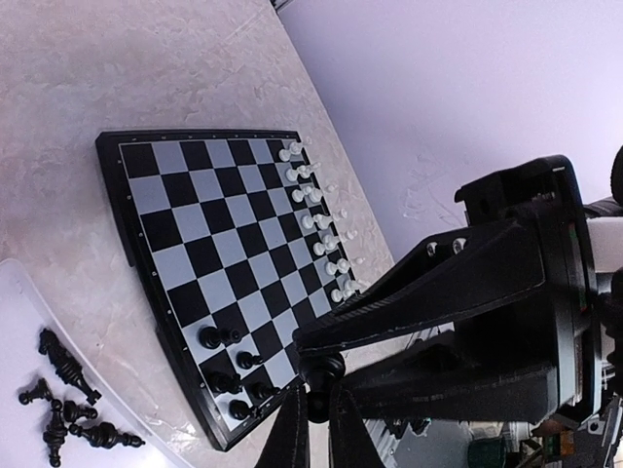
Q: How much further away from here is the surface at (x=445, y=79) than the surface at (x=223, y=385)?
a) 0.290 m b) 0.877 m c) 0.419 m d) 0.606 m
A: a) 0.290 m
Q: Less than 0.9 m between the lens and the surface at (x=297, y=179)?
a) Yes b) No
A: a) Yes
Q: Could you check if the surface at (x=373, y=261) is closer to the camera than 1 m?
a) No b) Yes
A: b) Yes
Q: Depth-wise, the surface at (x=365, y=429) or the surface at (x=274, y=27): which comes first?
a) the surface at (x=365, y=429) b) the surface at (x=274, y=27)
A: a) the surface at (x=365, y=429)
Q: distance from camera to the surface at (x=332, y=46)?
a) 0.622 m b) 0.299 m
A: a) 0.622 m
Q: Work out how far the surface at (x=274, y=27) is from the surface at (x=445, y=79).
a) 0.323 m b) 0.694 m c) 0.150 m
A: a) 0.323 m
